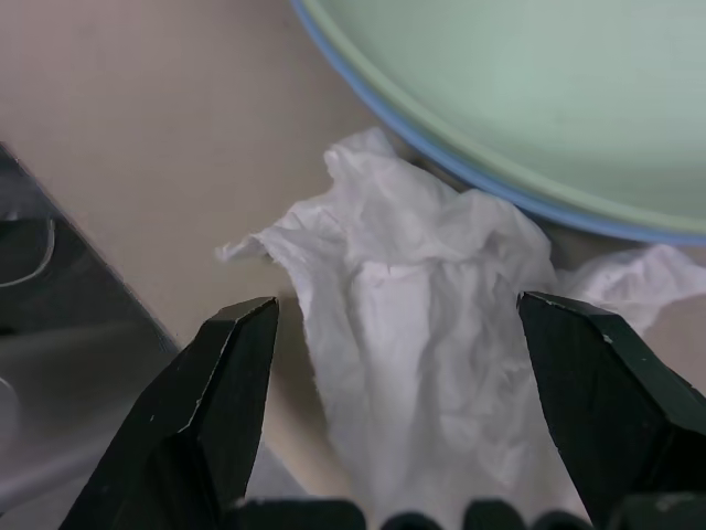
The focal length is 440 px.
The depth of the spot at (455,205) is 9.6 centimetres.
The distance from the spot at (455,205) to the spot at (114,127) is 9.9 centimetres.
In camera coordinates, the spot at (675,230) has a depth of 9.2 centimetres.
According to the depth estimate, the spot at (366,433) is 9.0 centimetres from the camera.
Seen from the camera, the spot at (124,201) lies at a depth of 11.8 centimetres.
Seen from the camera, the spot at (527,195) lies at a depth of 9.7 centimetres.
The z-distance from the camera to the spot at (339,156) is 10.0 centimetres.
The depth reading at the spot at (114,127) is 12.4 centimetres.
